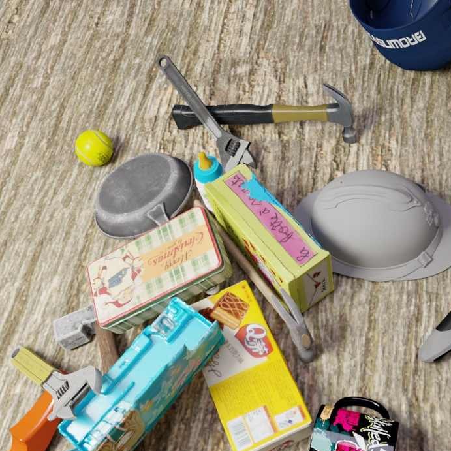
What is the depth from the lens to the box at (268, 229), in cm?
90.1
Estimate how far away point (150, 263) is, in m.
0.846
